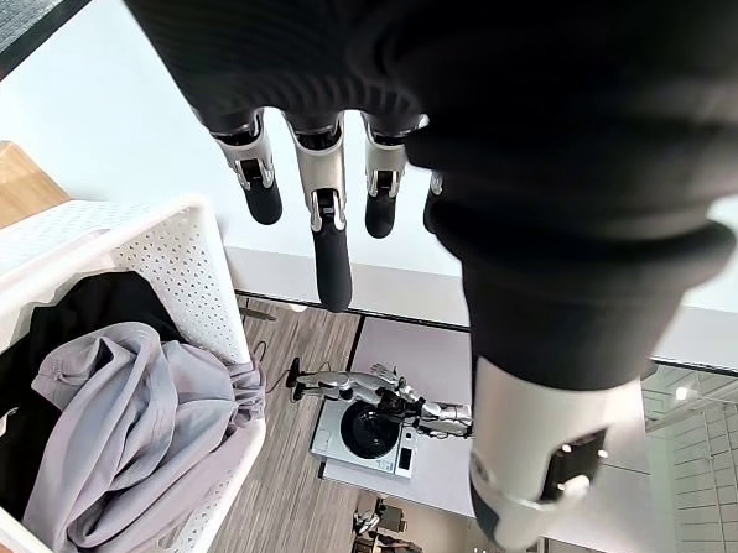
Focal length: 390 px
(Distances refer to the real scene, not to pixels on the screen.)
Question: Can you measure the point at (588, 375) to the point at (289, 52)?
Answer: approx. 7.4cm

Question: Can you measure the point at (164, 329) to the point at (538, 361)?
Answer: approx. 40.5cm

Question: Can you measure the point at (434, 166) to the point at (65, 427)?
Answer: approx. 35.5cm

Question: How much further from the lens than the point at (588, 375) is the point at (65, 427)?
Answer: approx. 22.8cm

Question: Which of these two is further from the camera: the point at (434, 166), the point at (217, 349)?
Answer: the point at (217, 349)

Question: From the camera's point of view, is the point at (289, 52) or the point at (164, 329) farther away?
Answer: the point at (164, 329)

